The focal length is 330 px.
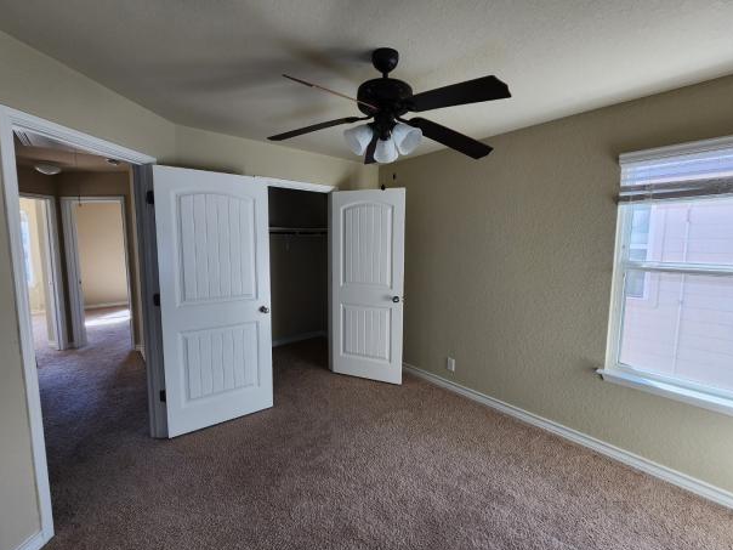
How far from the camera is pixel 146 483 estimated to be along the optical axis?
6.56 ft

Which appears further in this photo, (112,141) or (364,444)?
(364,444)

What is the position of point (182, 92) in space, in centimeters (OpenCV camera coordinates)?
(-112, -111, 202)

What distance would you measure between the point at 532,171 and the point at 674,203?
882mm

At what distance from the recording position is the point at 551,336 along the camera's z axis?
2510 millimetres

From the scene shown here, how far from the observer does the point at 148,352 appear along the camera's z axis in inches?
95.6

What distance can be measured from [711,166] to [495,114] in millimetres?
1228

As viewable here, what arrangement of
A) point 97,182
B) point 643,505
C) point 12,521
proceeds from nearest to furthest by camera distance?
1. point 12,521
2. point 643,505
3. point 97,182

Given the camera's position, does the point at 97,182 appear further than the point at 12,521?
Yes

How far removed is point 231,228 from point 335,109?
118 cm

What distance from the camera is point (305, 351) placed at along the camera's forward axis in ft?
14.2

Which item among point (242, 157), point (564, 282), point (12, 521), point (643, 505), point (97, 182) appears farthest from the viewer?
point (97, 182)

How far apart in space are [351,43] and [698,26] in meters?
1.42

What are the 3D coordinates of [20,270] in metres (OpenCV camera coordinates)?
(-1.56, -0.02, 1.51)

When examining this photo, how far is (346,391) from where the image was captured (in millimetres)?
3202

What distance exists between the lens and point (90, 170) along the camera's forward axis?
4123 millimetres

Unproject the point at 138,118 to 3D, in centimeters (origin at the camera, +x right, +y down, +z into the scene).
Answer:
(-153, -105, 223)

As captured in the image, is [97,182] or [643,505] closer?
[643,505]

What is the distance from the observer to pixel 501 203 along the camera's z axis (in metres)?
2.74

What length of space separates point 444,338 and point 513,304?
796mm

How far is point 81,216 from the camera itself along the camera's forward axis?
264 inches

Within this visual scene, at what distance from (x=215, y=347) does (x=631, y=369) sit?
2.96 m

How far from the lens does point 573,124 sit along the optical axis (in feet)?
7.51
